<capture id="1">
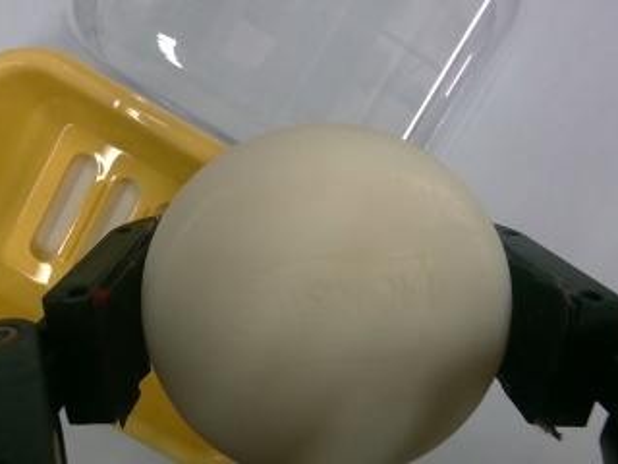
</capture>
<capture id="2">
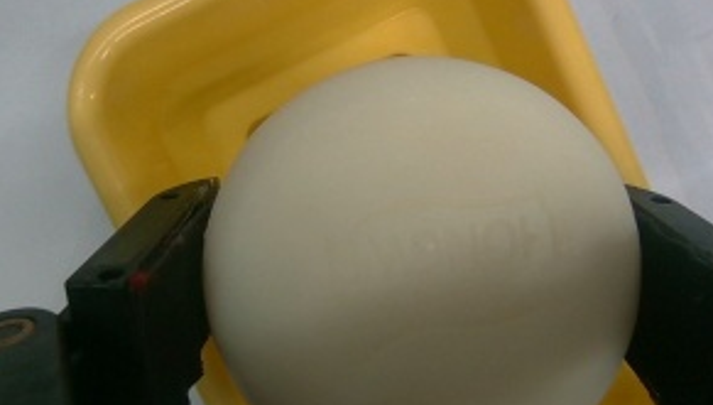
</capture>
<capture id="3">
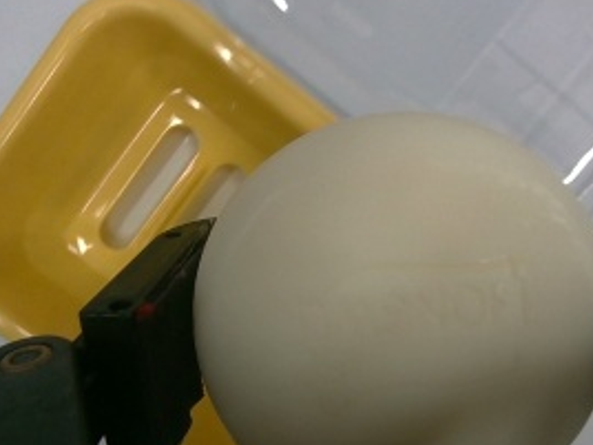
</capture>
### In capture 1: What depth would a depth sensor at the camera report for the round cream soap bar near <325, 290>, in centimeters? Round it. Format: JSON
{"result_cm": 7}

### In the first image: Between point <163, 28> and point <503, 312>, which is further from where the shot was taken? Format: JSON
{"result": "point <163, 28>"}

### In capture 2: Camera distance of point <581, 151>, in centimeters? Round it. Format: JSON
{"result_cm": 7}

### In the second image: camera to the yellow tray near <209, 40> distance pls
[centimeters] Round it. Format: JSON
{"result_cm": 10}

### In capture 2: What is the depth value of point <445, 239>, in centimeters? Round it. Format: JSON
{"result_cm": 7}

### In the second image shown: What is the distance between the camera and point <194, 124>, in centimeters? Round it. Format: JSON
{"result_cm": 12}

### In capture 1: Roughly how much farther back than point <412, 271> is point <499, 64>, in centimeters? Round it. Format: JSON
{"result_cm": 9}

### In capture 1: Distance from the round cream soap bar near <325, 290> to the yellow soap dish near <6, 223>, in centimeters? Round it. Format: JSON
{"result_cm": 13}

